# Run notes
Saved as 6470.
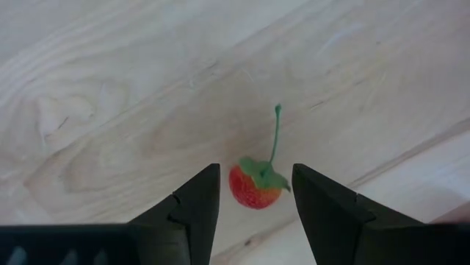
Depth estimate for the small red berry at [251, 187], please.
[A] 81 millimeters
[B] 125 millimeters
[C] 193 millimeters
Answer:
[B]
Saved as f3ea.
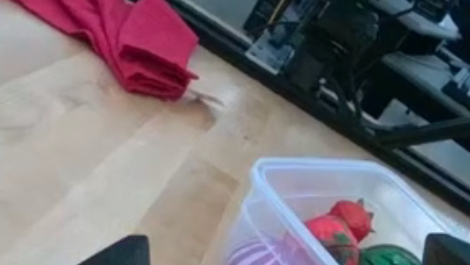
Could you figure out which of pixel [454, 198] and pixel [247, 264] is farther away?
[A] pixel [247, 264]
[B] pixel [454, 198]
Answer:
[B]
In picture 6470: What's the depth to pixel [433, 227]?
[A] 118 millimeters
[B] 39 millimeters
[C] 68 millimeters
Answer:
[B]
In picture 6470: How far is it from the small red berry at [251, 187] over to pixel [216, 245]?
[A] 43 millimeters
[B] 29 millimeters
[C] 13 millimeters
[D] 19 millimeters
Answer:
[A]
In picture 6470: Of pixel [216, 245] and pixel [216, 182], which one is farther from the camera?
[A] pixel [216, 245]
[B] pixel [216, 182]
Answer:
[A]
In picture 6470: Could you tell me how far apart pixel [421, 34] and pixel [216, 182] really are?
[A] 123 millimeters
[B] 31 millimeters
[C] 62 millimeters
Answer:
[A]
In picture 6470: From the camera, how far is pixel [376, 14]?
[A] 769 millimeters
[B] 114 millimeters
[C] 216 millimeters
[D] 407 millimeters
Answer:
[B]
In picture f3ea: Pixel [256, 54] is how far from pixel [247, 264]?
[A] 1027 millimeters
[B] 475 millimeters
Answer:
[B]
